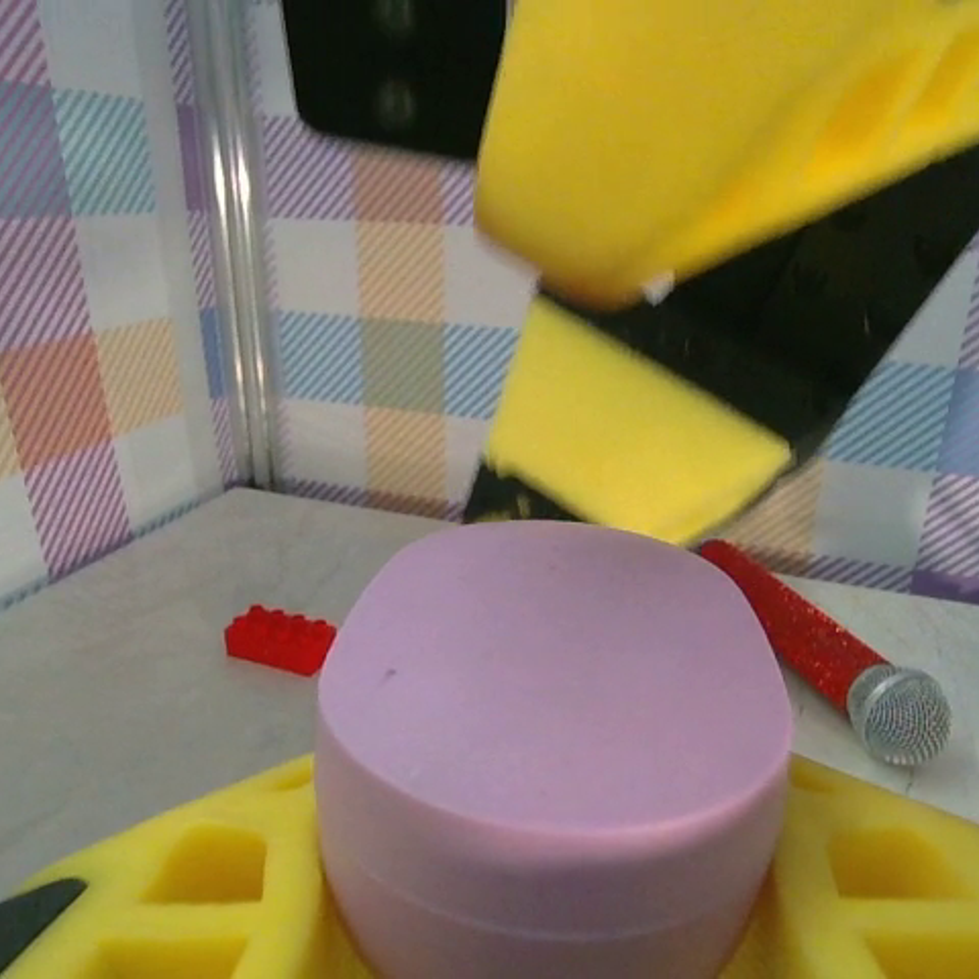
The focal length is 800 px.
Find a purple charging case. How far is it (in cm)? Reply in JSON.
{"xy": [551, 753], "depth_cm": 5.4}
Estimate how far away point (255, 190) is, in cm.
74.8
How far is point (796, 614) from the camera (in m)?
0.51
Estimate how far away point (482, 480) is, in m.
0.13
